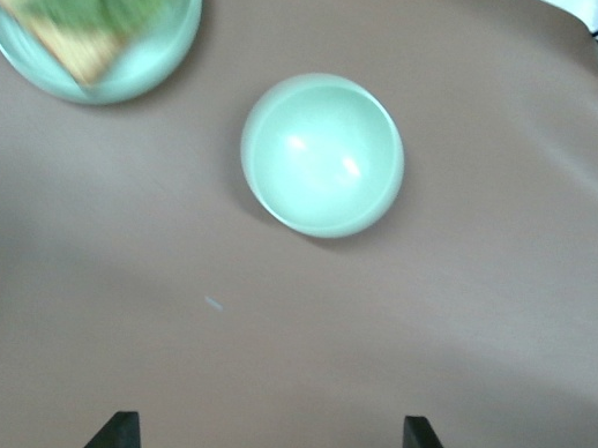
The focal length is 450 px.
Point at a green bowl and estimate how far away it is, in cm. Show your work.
Location: (322, 156)
Opposite edges: (262, 96), (382, 215)
Size in pixels = √((382 - 262)² + (215 - 96)²) = 169 px
Real size ≈ 14.6 cm
Depth = focal length · real size / size in pixels = 450 · 14.6 / 169 = 38.9 cm
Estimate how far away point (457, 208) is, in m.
0.444
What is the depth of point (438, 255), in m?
0.445
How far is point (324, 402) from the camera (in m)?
0.445
